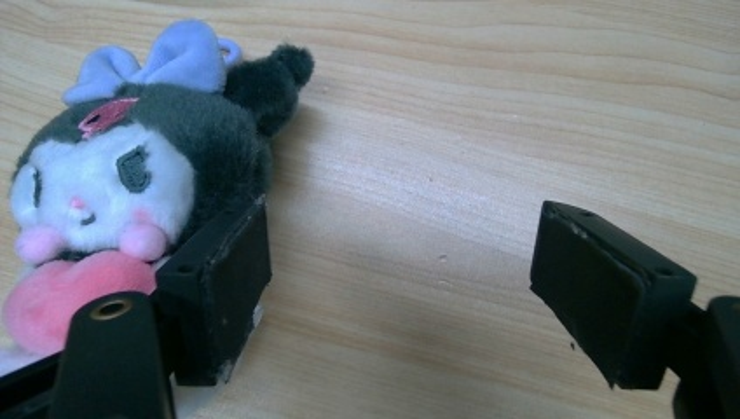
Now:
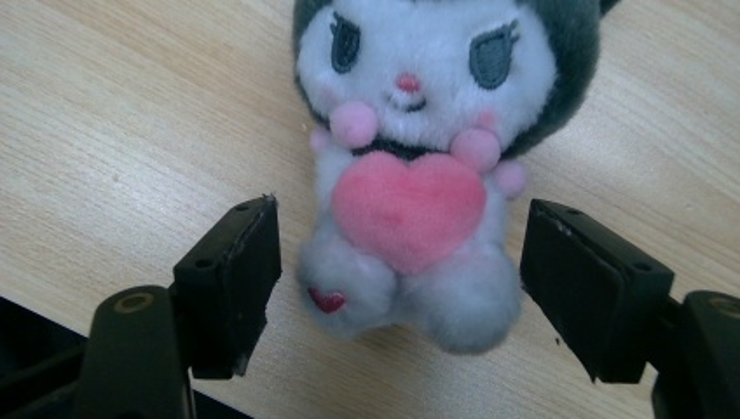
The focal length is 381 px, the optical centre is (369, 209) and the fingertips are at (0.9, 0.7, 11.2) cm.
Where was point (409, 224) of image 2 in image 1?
[50, 313]
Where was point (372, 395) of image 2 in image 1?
out of view
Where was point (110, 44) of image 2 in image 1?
out of view
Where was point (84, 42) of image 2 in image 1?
out of view
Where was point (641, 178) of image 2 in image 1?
[394, 243]
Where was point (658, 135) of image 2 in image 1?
[398, 205]
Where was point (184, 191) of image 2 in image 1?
out of view
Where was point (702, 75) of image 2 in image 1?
[418, 154]
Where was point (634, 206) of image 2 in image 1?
[392, 268]
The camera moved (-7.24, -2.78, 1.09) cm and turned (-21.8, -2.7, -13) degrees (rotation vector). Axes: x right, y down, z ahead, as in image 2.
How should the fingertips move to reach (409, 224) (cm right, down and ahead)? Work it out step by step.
In image 1: (50, 313)
Lens distortion: small
Without the rotation = (50, 313) rotated by (21.8, 2.7, 13) degrees = (79, 96)
Parallax in x = 79 − 409 = -330 px
Pixels from centre = 79 − 369 = -290 px
Depth = (focal length × move right − pixels from centre × move ahead) / parallax = (381 × (-7.24) − (-290) × 1.09) / (-330) = (-2758.44 − (-316.1)) / (-330) = -2442.34 / (-330) = 7.4 cm
Right of the camera = (x − centre x) × depth / focal length = (409 − 369) × 7.4 / 381 = 0.8 cm
Down from the camera = (y − centre y) × depth / focal length = (224 − 209) × 7.4 / 381 = 0.3 cm
From the fingertips = (right, down, depth) − fingertips = (0.8, 0.3, 7.4) − (0.9, 0.7, 11.2) = (-0.1, -0.4, -3.8) cm
Would closing now pinch that exact spot? maybe
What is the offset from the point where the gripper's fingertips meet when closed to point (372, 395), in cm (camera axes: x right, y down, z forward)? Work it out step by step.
In image 1: out of view, so can't triangulate
Depth ≈ 13.3 cm
Right of the camera = (x − centre x) × depth / focal length = (372 − 369) × 13.3 / 381 = 0.1 cm
Down from the camera = (y − centre y) × depth / focal length = (395 − 209) × 13.3 / 381 = 6.5 cm
From the fingertips = (right, down, depth) − fingertips = (0.1, 6.5, 13.3) − (0.9, 0.7, 11.2) = (-0.8, 5.8, 2.1) cm
Would closing now pinch that exact spot? no
